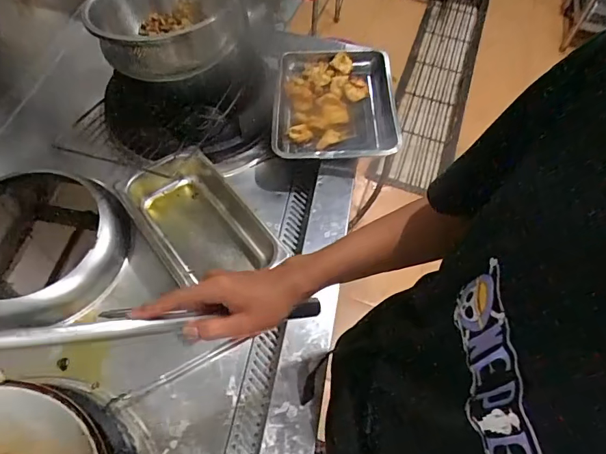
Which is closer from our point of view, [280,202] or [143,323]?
[143,323]

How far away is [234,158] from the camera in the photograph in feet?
3.00

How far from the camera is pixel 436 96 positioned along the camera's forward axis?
7.479ft

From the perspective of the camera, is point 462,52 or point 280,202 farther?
point 462,52

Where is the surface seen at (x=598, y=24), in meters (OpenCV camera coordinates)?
(1.462, -1.005, 2.179)

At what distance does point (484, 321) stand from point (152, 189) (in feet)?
2.35

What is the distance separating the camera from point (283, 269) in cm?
48.3

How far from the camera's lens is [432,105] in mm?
2225

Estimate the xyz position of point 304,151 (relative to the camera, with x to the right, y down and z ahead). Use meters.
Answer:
(0.003, -0.153, 0.891)

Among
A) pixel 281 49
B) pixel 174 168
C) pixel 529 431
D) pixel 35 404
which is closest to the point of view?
pixel 529 431

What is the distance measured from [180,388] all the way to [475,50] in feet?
8.25

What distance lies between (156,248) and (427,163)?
1.50 metres

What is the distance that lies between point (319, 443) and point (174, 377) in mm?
242

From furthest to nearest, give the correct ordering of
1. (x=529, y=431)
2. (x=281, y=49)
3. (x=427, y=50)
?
(x=427, y=50), (x=281, y=49), (x=529, y=431)

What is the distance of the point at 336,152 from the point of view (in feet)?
2.80

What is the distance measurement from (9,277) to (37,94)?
0.46m

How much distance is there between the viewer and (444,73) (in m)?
2.38

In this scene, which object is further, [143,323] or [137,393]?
[137,393]

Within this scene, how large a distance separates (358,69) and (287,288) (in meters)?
0.71

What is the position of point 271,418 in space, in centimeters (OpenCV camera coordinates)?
(-4.4, 26.9, 61.8)

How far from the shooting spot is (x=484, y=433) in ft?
0.82

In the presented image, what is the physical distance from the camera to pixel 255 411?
2.175 ft

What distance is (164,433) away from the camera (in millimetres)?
639
